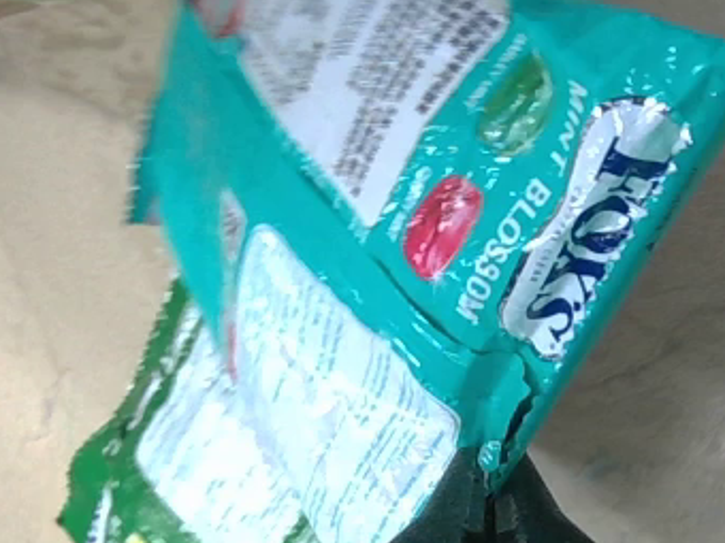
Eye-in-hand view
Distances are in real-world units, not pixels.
direct distance the spot at pixel [696, 216]–the spot at pixel [178, 86] ... 121 mm
direct distance the spot at pixel [455, 11]–the spot at pixel [446, 143] ... 21 mm
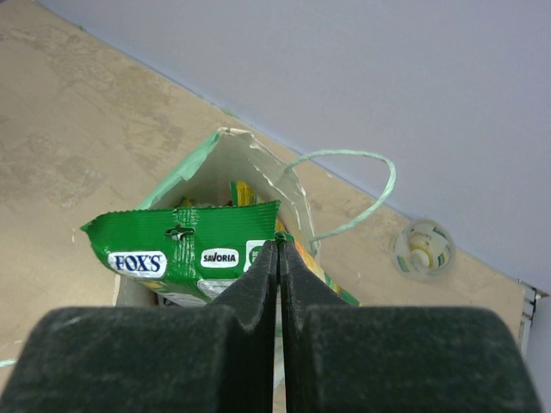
direct distance the spot at pixel [205, 109]–the spot at pixel [516, 187] ... 520 mm
direct distance the spot at pixel [520, 212]–the spot at pixel [455, 105] ... 208 mm
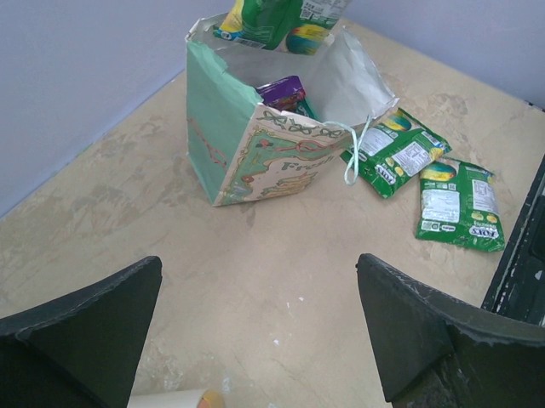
direct distance the spot at pixel [464, 82]–the spot at pixel [163, 354] ... 793 mm
direct distance the spot at pixel [212, 229]–the spot at pixel [106, 91] ... 326 mm
